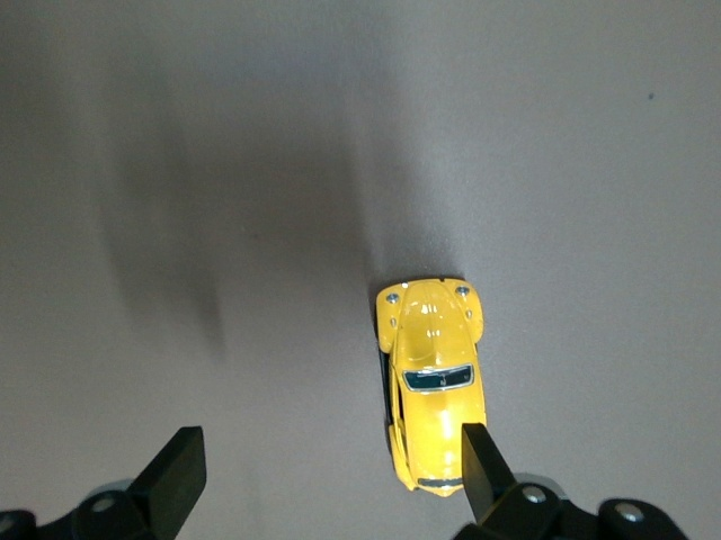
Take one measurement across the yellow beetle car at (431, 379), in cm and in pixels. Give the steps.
True size ~ 9.1 cm
Edge pixels: (428, 279), (435, 493)
Apparent size = sqrt((435 - 428)**2 + (493 - 279)**2) = 214 px
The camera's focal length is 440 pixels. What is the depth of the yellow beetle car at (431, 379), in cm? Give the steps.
Depth = focal length * true size / apparent size = 440 * 9.1 / 214 = 18.7 cm
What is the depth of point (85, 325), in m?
0.201
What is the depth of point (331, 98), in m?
0.185
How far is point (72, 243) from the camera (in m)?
0.195
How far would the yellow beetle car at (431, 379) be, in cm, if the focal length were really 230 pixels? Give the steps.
Depth = focal length * true size / apparent size = 230 * 9.1 / 214 = 9.8 cm
